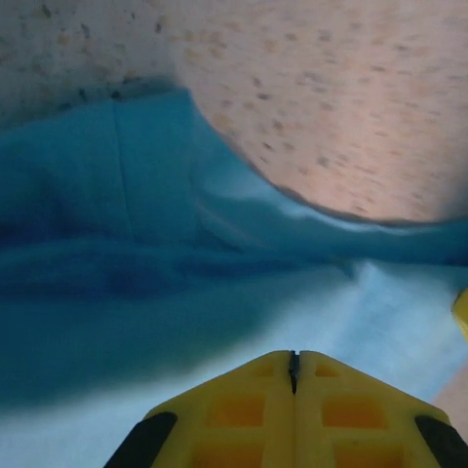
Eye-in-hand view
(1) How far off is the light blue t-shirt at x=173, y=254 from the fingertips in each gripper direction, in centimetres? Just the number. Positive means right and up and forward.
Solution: -3.4, 2.0, 2.3
